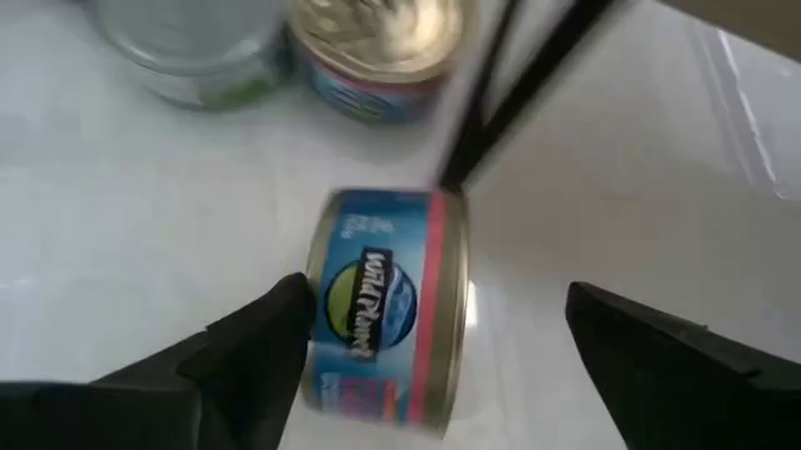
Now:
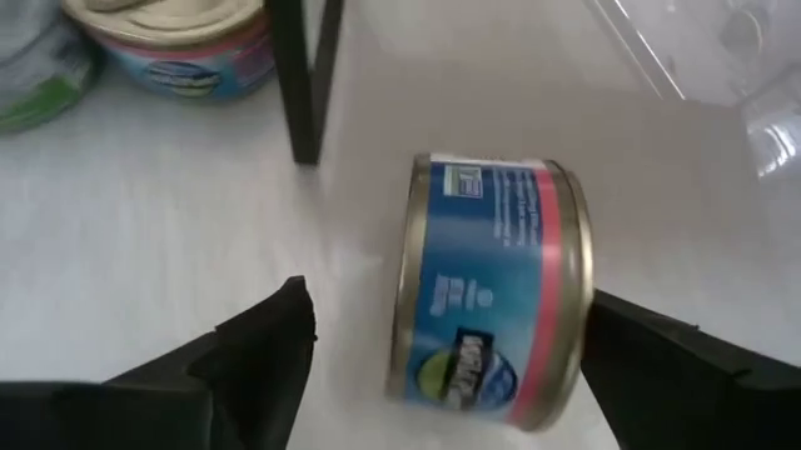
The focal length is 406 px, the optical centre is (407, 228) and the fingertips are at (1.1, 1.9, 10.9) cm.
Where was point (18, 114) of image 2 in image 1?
[223, 97]
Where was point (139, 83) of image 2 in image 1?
[319, 92]
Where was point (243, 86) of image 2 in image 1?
[409, 119]
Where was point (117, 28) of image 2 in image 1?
[326, 54]
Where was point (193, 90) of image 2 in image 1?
[367, 113]
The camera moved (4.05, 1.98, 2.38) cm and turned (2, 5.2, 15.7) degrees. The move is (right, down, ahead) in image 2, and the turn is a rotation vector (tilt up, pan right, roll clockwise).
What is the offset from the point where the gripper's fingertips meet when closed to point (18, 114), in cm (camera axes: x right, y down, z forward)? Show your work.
Match in image 1: (223, 97)
Lens distortion: small
With the camera's turn undone = (223, 97) rotated by (-2, -5.2, -15.7) degrees = (150, 168)
Disparity in x = 150 - 18 = 132 px
Pixels from centre = 150 - 407 = -257 px
Depth = (focal length · move right - pixels from centre · move ahead) / disparity = (406 · 4.05 - (-257) · 2.38) / 132 = (1644.3 - (-611.66)) / 132 = 2255.96 / 132 = 17.1 cm
Right of the camera ≈ -16.6 cm
Down from the camera ≈ -4.9 cm
Offset = (right, down, depth) - fingertips = (-16.6, -4.9, 17.1) - (1.1, 1.9, 10.9) = (-17.7, -6.8, 6.2) cm
If I closed now, would that point be between the fingertips? no
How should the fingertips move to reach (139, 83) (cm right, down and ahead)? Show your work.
Match in image 1: (319, 92)
Lens distortion: small
With the camera's turn undone = (319, 92) rotated by (-2, -5.2, -15.7) degrees = (248, 138)
Disparity in x = 248 - 139 = 109 px
Pixels from centre = 248 - 407 = -159 px
Depth = (focal length · move right - pixels from centre · move ahead) / disparity = (406 · 4.05 - (-159) · 2.38) / 109 = (1644.3 - (-378.42)) / 109 = 2022.72 / 109 = 18.6 cm
Right of the camera ≈ -12.5 cm
Down from the camera ≈ -6.7 cm
Offset = (right, down, depth) - fingertips = (-12.5, -6.7, 18.6) - (1.1, 1.9, 10.9) = (-13.6, -8.6, 7.7) cm
If I closed now, would that point be between the fingertips? no
